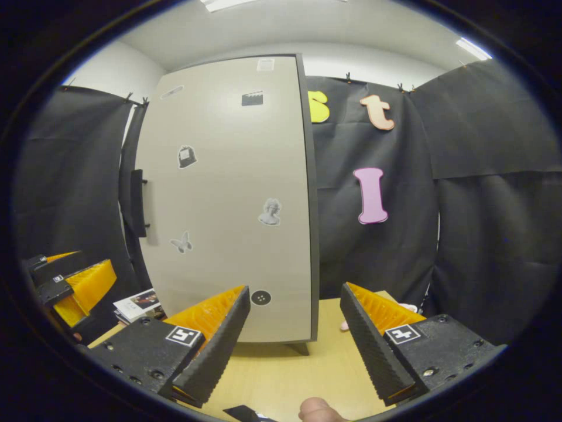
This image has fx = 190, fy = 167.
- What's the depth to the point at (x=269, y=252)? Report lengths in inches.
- 13.7 inches.
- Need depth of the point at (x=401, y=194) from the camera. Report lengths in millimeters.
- 861 millimeters.
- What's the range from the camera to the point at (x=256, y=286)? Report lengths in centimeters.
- 35.2 centimeters.
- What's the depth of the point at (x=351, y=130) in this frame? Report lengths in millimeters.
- 908 millimeters.
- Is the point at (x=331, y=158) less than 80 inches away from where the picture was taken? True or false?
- True.
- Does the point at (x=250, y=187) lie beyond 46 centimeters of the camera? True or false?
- False.
